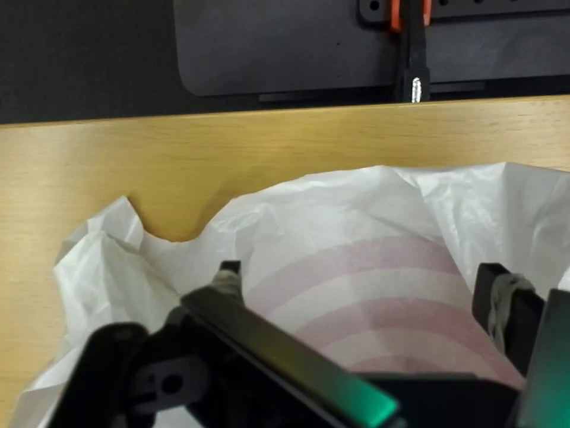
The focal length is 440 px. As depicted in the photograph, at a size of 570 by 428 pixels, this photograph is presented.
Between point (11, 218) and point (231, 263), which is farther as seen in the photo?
point (11, 218)

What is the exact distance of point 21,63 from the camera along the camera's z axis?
1.040m

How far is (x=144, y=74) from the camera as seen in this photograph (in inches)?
40.68

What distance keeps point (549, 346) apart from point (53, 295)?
1.046ft

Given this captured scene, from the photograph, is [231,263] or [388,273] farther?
[388,273]

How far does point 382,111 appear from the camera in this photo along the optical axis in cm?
27.8

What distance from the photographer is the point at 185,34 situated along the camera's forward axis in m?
0.382

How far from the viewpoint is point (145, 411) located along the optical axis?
105mm

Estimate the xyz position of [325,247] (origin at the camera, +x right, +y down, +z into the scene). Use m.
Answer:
(0.027, 0.022, 0.291)

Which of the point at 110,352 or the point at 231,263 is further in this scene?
the point at 231,263

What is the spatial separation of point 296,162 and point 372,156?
49 millimetres

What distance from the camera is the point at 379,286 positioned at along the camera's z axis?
29.5 cm

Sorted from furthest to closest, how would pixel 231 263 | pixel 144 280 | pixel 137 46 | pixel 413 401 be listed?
1. pixel 137 46
2. pixel 144 280
3. pixel 231 263
4. pixel 413 401

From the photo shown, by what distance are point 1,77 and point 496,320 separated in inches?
48.64

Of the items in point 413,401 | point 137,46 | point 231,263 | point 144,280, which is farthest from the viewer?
point 137,46

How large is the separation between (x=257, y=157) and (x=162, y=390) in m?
0.197

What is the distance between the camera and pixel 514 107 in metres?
0.272

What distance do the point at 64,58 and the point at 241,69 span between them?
84.7 centimetres

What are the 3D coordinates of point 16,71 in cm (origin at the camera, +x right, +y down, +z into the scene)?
(-64.9, -34.5, 104.4)

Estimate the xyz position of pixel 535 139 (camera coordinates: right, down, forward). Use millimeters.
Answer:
(156, -46, 275)

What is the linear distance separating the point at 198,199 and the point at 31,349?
17.7 centimetres

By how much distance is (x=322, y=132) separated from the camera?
28.2cm

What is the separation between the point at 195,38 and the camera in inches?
15.05
